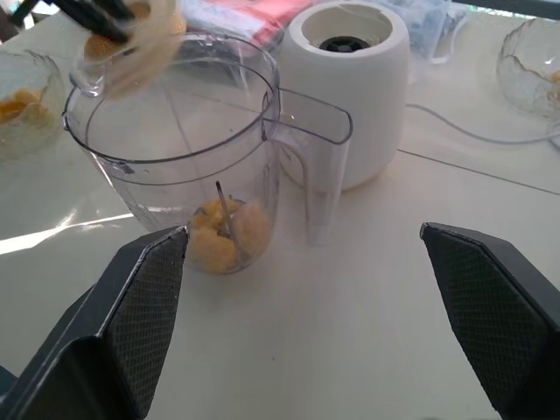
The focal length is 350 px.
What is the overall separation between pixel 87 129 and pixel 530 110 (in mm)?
482

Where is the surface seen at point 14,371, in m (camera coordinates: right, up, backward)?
(-0.223, -0.140, -0.295)

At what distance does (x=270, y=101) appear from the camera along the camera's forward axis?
198 millimetres

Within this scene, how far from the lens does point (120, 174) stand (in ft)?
0.597

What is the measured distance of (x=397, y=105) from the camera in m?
0.327

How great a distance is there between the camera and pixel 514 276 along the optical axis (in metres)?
0.065

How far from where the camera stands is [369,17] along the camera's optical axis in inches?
12.18

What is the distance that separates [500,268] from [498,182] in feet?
1.180

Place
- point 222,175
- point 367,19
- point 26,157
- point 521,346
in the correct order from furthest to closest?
point 26,157, point 367,19, point 222,175, point 521,346

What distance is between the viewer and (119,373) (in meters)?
0.059

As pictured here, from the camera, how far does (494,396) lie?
0.068 meters

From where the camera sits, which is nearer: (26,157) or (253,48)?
(253,48)

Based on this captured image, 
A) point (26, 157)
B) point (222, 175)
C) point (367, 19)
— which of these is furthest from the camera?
point (26, 157)

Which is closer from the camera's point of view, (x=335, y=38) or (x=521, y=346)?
(x=521, y=346)

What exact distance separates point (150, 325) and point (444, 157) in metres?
0.399

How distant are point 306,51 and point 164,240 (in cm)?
23.9

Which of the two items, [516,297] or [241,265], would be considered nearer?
[516,297]

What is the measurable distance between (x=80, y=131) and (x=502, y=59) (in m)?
0.523

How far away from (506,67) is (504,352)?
0.518 m

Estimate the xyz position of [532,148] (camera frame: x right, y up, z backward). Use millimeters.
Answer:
(293, 67, -392)

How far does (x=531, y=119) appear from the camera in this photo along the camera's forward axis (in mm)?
416

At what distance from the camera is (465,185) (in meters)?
0.370

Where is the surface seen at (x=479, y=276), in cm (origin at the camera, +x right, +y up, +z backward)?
(4.3, -1.5, -7.3)
